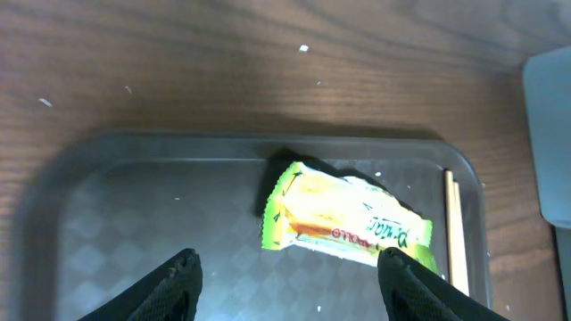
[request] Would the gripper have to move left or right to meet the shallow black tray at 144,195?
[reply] Left.
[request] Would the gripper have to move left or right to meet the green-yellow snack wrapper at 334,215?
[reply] Right.
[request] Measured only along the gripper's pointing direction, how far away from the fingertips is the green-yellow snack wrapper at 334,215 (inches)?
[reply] 3.0 in.
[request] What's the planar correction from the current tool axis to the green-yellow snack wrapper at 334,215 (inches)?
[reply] 1.1 in right, 1.4 in down.
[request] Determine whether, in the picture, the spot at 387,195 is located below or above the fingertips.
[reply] Above.
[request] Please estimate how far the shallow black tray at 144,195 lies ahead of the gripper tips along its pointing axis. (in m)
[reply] 0.060 m.
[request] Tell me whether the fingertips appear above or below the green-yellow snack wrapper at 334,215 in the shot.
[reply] Below.
